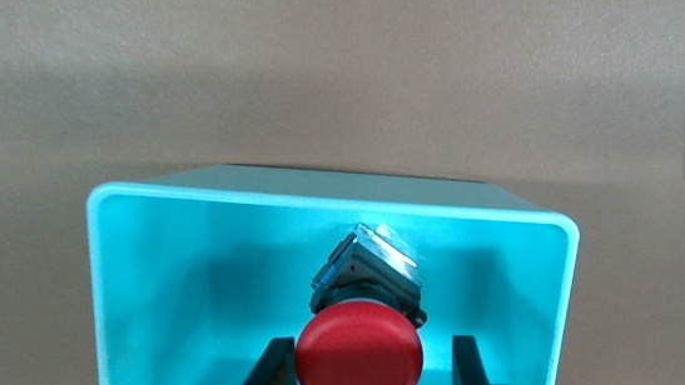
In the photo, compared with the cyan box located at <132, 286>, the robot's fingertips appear lower.
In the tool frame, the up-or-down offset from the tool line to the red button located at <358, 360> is 1.1 centimeters up.
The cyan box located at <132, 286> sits 8.4 centimeters from the gripper's fingertips.
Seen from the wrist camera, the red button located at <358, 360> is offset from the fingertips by 0.3 centimeters left.
